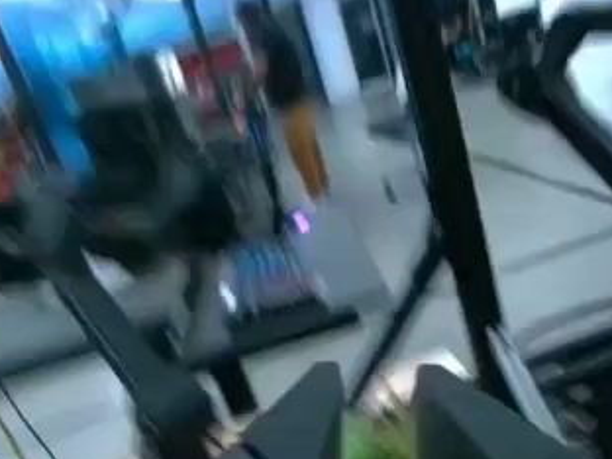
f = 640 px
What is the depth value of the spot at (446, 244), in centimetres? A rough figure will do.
Somewhere near 61 cm.
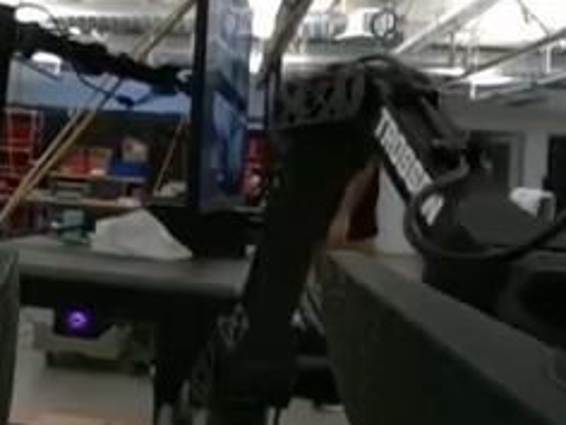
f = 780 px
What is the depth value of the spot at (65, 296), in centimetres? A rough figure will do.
Somewhere near 96 cm.
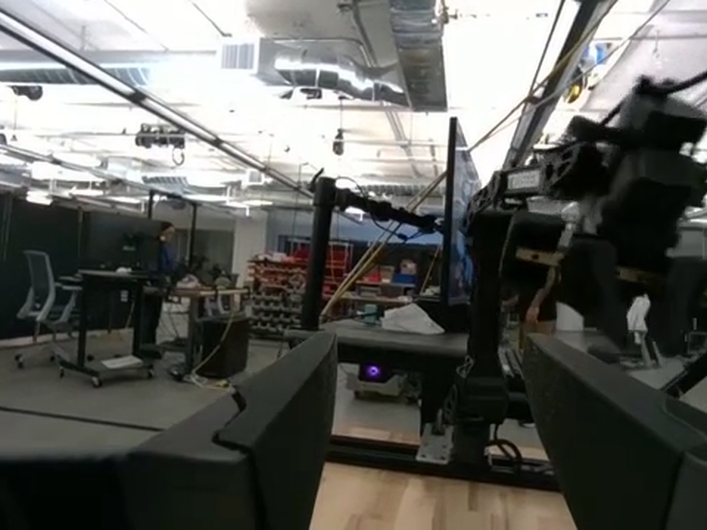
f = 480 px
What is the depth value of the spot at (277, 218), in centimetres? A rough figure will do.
Somewhere near 528 cm.
